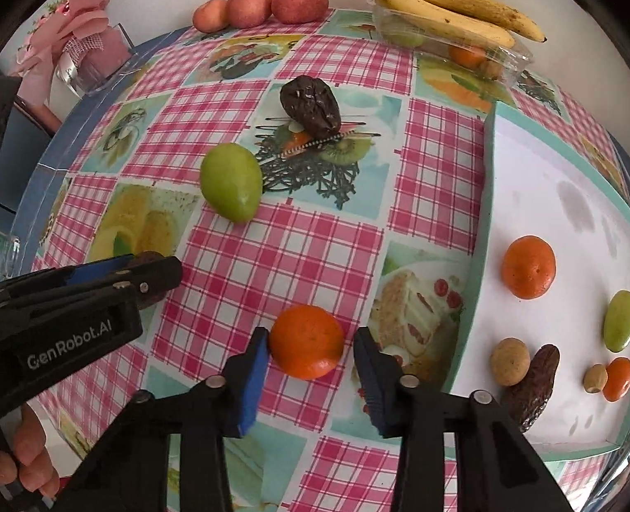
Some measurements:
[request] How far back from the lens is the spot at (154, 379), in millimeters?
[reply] It's about 130mm away.
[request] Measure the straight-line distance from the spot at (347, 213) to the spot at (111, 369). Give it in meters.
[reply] I'd say 0.208m.
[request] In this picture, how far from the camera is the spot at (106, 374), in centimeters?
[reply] About 13.1cm from the camera.
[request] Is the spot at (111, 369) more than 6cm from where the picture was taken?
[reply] yes
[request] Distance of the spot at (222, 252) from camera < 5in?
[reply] no
